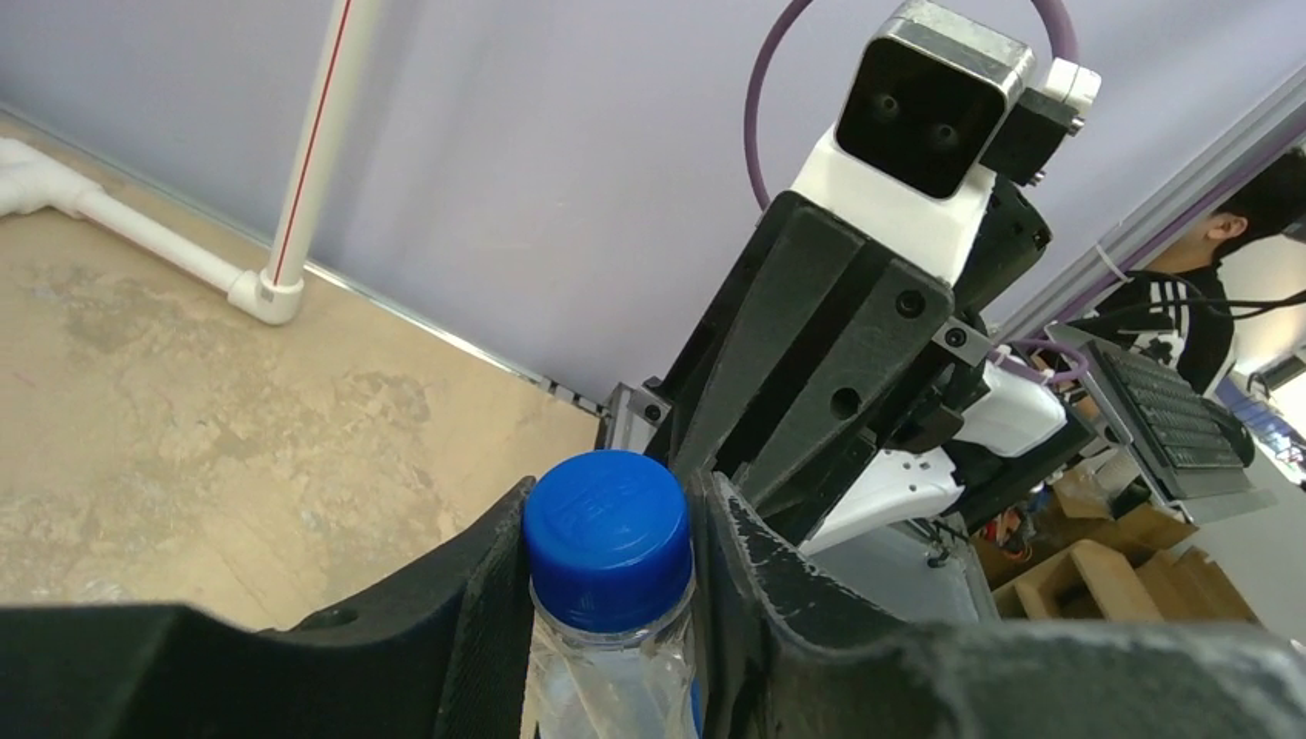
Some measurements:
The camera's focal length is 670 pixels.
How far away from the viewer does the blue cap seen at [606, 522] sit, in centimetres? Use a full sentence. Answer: Seen from the camera, the blue cap seen at [606, 522] lies at a depth of 11.8 centimetres.
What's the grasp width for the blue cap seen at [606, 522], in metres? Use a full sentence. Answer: To fit around the blue cap seen at [606, 522], the fingers should spread 0.028 metres.
